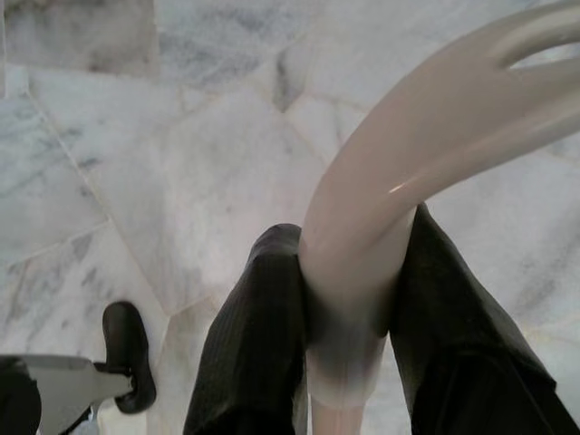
<question>What is the distance between the camera and pixel (412, 276), in inches?</question>
<answer>2.8</answer>
<question>So how far is pixel (294, 172) from pixel (113, 338), in inches?</question>
<answer>17.2</answer>
<question>Checking: how far is pixel (112, 245) from pixel (405, 261), in inches?</question>
<answer>28.1</answer>
<question>camera to pixel (113, 338) distance pls
Use inches.</question>
<answer>25.4</answer>
<question>Which of pixel (112, 245) and pixel (405, 261) is the camera farther from?</question>
<answer>pixel (112, 245)</answer>
<question>I'd like to know the distance between pixel (26, 116) and pixel (412, 276). Use inches.</question>
<answer>34.2</answer>
<question>Please report the distance between the lens and pixel (26, 116). Use inches.</question>
<answer>28.3</answer>
